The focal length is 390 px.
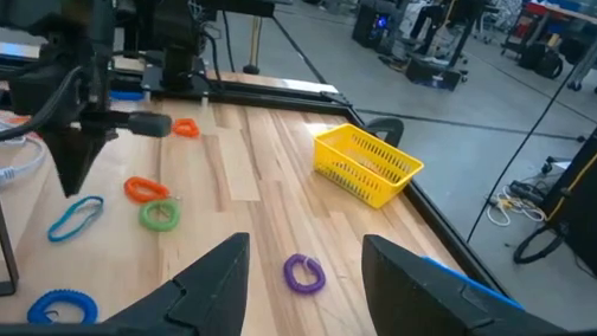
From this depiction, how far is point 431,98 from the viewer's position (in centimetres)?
395.9

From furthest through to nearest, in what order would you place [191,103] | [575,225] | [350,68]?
[350,68]
[575,225]
[191,103]

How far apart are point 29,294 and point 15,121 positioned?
32.8 centimetres

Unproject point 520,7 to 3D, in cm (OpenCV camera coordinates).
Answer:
(302.2, -218.6, 546.2)

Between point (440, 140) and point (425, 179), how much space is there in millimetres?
721

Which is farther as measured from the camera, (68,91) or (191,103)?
(191,103)

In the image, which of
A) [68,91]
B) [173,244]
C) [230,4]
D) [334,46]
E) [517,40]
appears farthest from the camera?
[517,40]

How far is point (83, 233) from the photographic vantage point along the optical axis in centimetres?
39.9

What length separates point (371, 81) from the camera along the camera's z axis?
397.9 cm

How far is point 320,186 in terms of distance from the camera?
59.8 cm

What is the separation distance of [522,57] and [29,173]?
6478 millimetres

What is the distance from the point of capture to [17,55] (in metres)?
0.674

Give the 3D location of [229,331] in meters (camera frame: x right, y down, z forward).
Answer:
(-0.015, 0.035, 0.079)

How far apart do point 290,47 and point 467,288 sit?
14.288 ft

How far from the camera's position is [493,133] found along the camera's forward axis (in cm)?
355.4

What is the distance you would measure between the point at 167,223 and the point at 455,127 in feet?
11.119

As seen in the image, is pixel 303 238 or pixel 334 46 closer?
pixel 303 238

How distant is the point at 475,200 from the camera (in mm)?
2439

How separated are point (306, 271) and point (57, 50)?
1.092 ft

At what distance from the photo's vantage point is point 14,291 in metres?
0.324

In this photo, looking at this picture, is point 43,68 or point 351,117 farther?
point 351,117

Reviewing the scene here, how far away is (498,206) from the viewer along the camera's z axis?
7.963ft

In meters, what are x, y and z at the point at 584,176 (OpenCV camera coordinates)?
(1.545, 0.050, 2.152)
